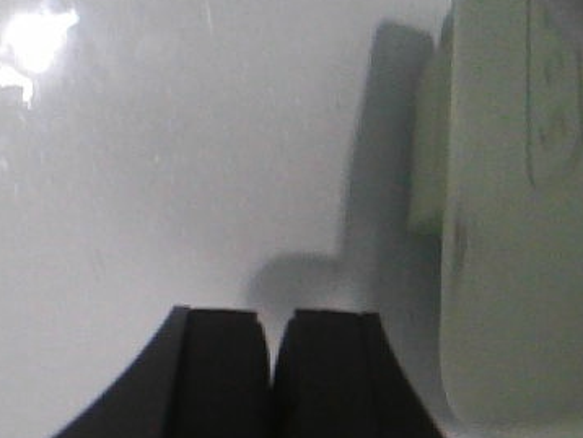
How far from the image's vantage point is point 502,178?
0.225 metres

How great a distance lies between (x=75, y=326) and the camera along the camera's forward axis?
0.311 metres

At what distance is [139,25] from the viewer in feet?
1.176

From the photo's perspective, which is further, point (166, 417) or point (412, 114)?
point (412, 114)

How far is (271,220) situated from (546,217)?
0.556 ft

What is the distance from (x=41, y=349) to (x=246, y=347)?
21.9cm

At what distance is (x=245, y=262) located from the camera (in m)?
0.345

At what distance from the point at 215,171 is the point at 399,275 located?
0.098 meters

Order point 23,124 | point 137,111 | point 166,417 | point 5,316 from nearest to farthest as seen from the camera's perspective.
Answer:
point 166,417 → point 5,316 → point 23,124 → point 137,111

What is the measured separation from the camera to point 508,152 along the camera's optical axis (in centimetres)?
22.3

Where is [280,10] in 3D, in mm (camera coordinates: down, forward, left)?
(-103, 391, 5)

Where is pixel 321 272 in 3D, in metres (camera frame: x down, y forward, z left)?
(0.024, 0.358, -0.013)

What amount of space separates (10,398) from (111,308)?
0.049 metres

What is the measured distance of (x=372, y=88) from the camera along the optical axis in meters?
0.398

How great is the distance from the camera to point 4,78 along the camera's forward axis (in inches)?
12.90

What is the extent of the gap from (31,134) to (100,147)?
28 millimetres

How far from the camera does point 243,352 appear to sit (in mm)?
105

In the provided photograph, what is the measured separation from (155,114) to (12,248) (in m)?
0.085

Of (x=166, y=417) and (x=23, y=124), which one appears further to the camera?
(x=23, y=124)

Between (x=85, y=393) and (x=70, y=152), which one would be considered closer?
(x=85, y=393)

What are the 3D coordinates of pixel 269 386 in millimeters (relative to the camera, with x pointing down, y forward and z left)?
(20, 98, 3)

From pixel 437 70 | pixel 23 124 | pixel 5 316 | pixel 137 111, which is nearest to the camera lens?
pixel 5 316

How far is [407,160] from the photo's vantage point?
394 mm
